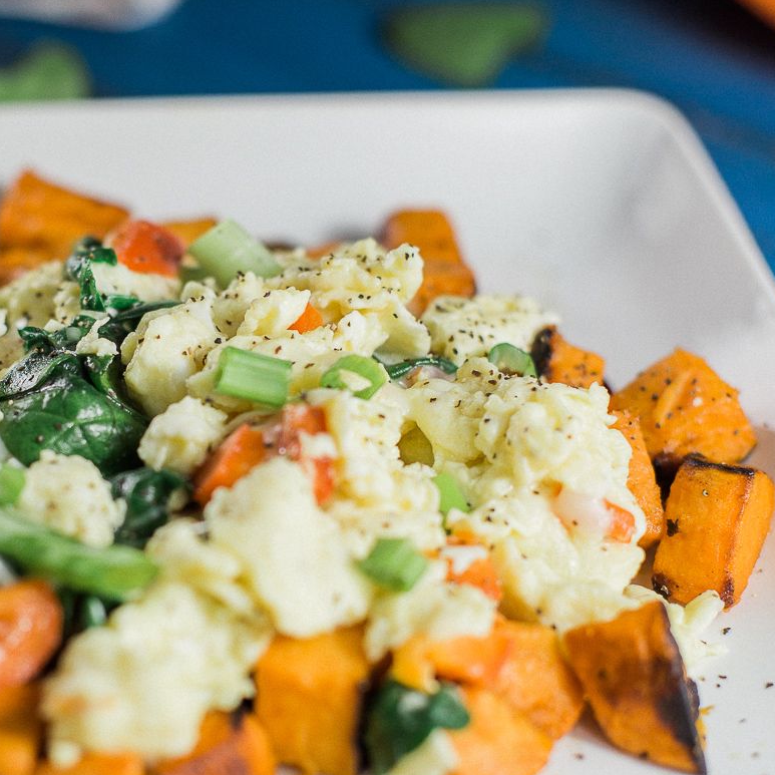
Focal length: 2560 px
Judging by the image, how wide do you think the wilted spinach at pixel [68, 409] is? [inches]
0.8 in
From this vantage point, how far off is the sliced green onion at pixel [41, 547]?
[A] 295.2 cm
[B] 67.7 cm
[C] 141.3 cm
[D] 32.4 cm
D
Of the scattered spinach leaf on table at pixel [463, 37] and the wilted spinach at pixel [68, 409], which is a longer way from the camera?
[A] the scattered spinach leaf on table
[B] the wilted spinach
A
